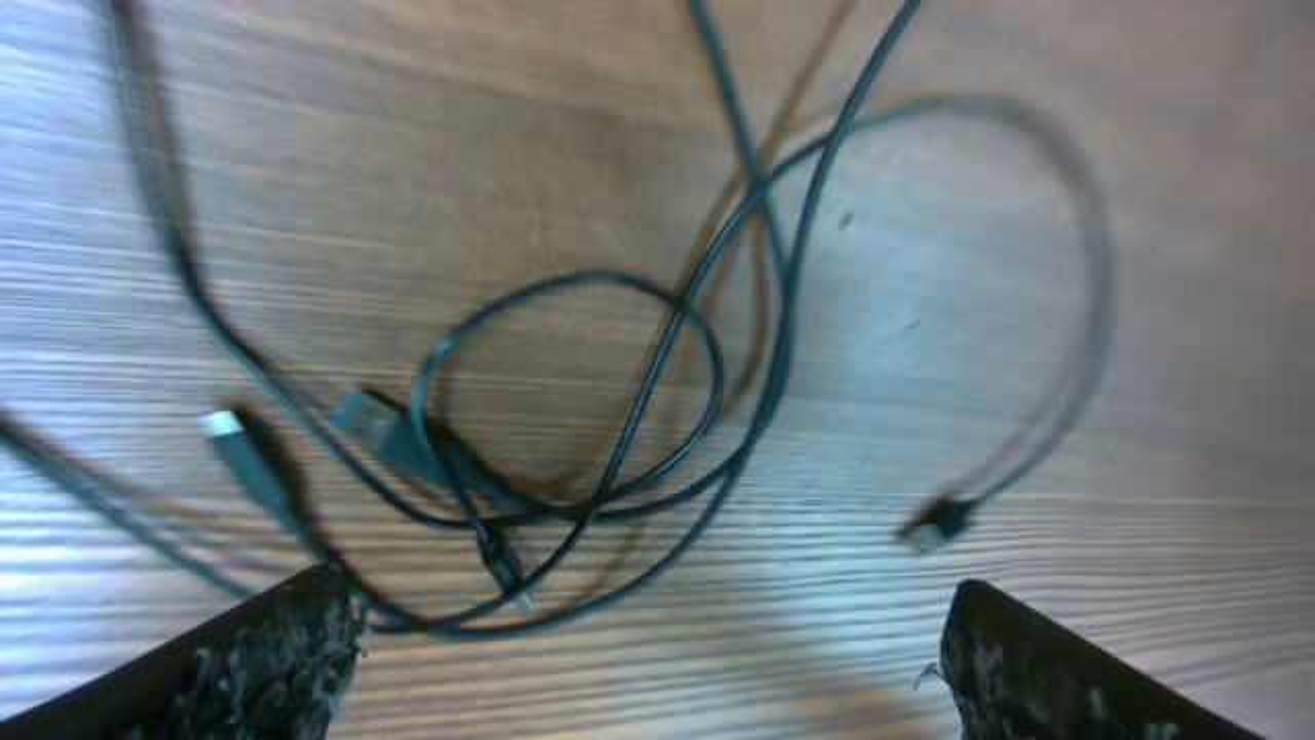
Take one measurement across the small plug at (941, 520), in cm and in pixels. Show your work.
Actual size ≈ 3.0 cm
Edge pixels: (912, 550), (960, 502)
Size in pixels = √((960 − 912)² + (550 − 502)²) = 68 px
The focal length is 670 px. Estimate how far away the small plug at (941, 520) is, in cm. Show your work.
Distance = focal length × actual size ÷ size in pixels = 670 × 3.0 ÷ 68 = 29.6 cm
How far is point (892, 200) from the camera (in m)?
0.23
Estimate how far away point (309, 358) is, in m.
0.18
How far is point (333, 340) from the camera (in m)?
0.18
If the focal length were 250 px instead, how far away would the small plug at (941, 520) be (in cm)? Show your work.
Distance = focal length × actual size ÷ size in pixels = 250 × 3.0 ÷ 68 = 11.0 cm
